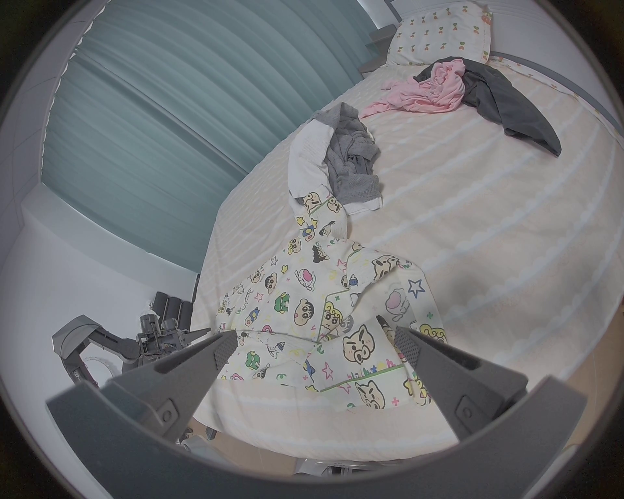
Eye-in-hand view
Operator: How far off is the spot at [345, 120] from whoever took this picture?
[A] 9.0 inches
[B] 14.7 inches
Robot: [B] 14.7 inches
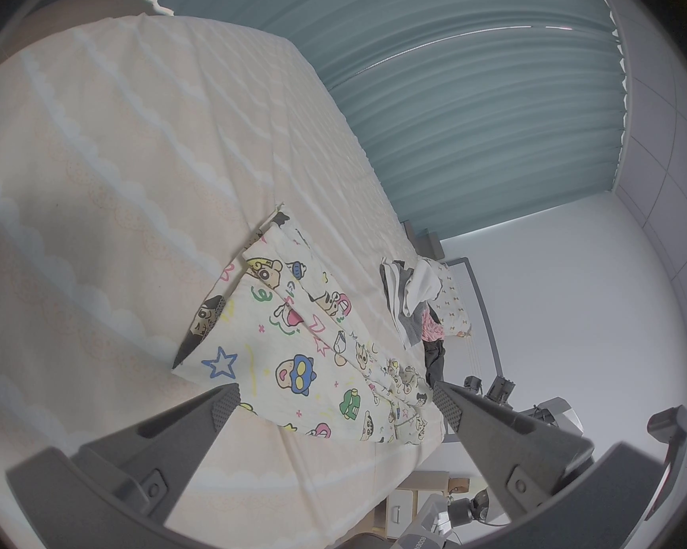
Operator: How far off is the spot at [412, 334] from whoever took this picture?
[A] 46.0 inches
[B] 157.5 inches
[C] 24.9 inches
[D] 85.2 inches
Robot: [C] 24.9 inches
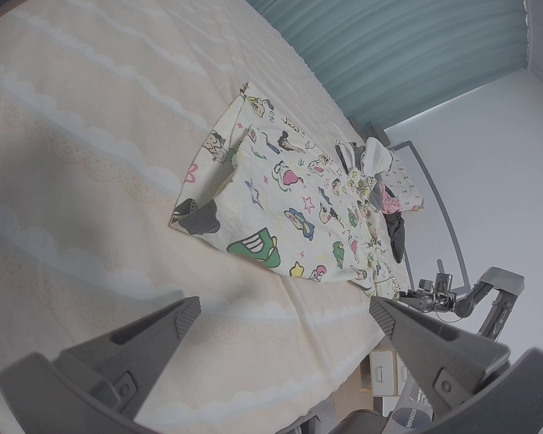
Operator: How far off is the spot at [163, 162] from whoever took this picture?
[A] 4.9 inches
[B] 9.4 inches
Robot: [A] 4.9 inches
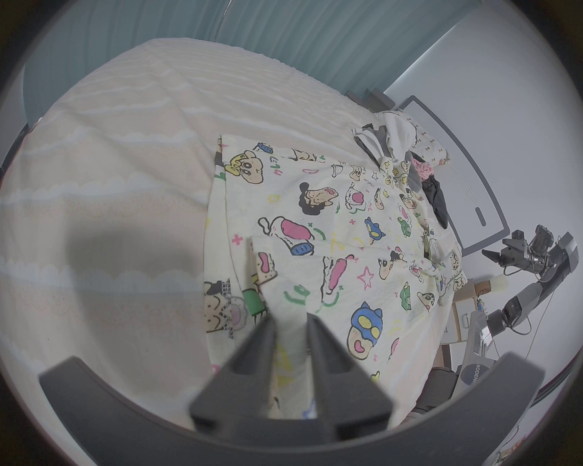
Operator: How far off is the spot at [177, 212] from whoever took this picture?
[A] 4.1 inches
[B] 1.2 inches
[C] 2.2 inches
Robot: [A] 4.1 inches
